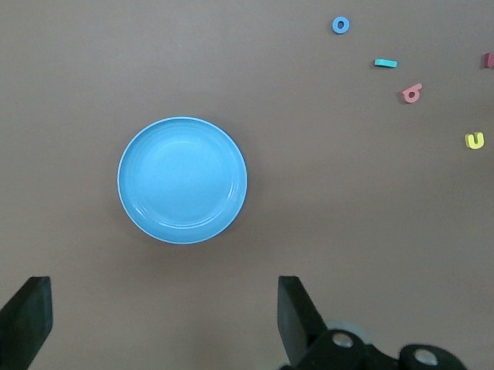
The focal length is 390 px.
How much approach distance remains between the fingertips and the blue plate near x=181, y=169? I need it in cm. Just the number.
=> 44.2
